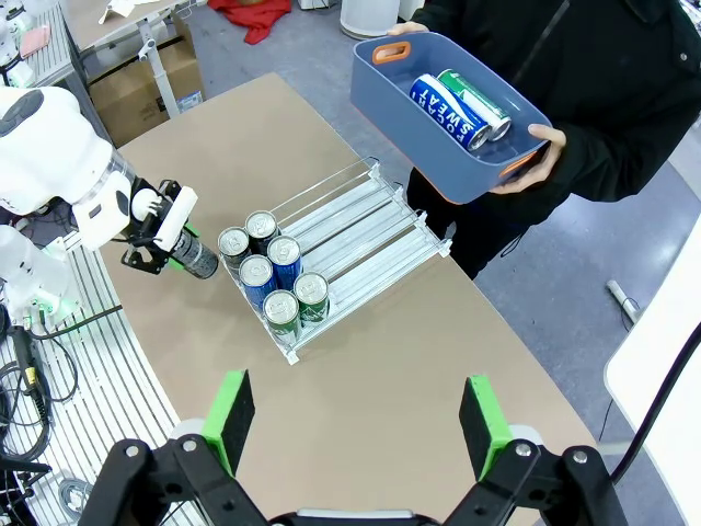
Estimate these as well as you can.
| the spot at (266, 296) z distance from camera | 61.9 cm |
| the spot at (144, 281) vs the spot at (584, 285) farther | the spot at (584, 285) |
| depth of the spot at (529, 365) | 68.8 cm |
